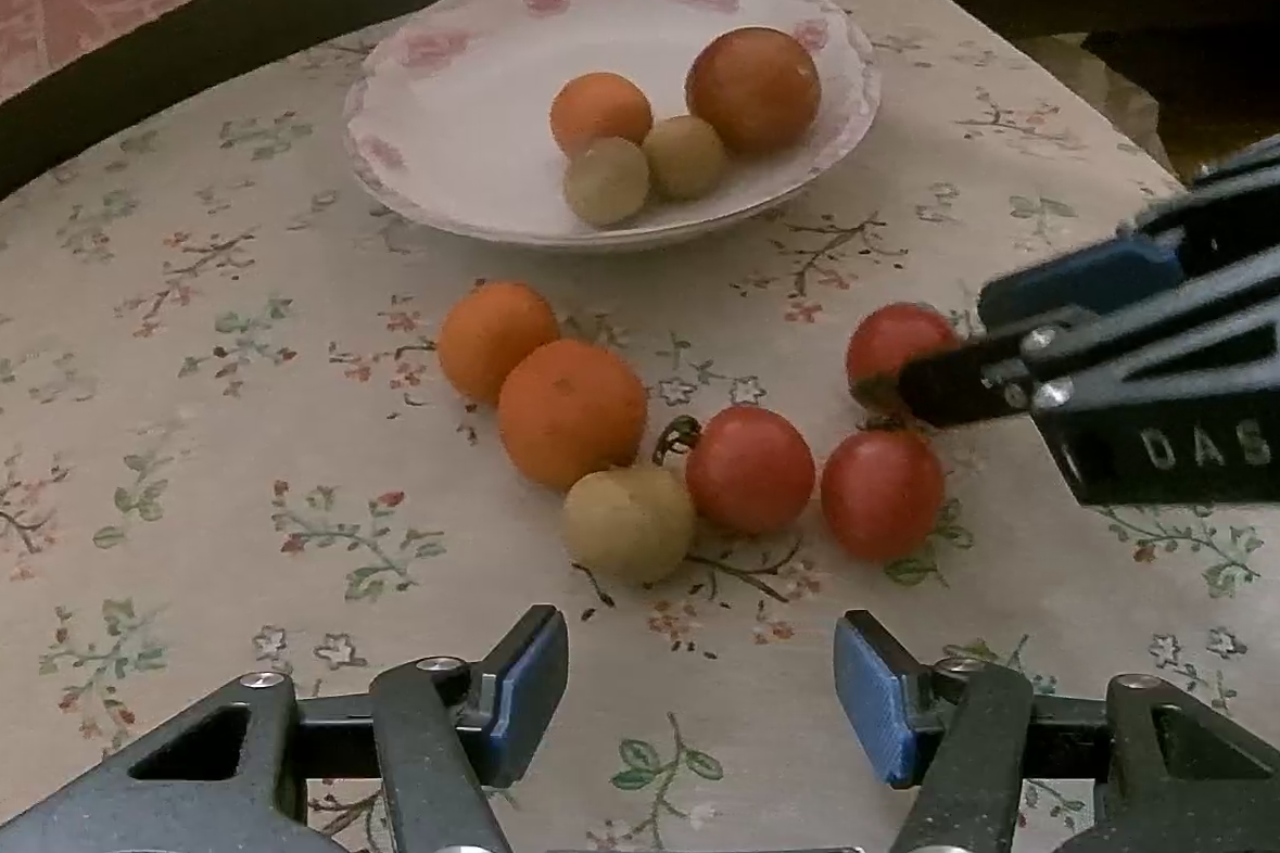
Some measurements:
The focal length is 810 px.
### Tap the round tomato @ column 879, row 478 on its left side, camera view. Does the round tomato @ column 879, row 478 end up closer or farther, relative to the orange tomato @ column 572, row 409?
farther

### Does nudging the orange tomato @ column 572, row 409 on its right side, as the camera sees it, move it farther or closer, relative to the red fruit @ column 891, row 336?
farther

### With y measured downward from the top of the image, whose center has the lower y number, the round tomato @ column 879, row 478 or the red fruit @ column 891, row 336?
the red fruit

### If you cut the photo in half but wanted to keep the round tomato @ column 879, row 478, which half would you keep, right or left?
right

